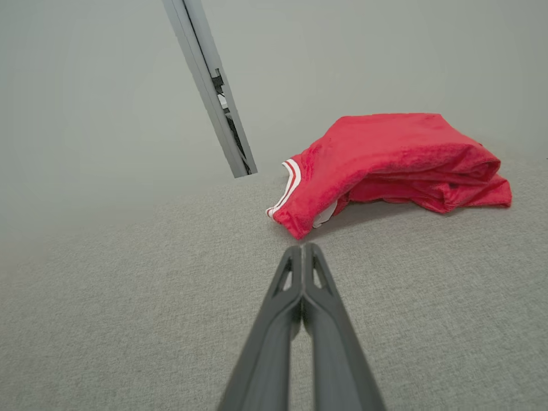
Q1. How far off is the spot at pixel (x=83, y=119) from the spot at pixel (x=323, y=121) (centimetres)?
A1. Straight line: 56.4 cm.

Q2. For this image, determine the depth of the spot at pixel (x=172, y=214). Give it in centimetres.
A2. Roughly 39.9 cm.

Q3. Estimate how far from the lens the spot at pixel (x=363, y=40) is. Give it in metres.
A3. Close to 0.644 m.

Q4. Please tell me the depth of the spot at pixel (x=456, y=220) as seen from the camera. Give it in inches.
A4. Around 9.5 in.

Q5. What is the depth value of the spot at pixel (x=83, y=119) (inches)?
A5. Somewhere near 27.4 in.

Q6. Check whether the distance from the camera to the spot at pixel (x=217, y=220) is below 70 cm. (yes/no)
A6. Yes.

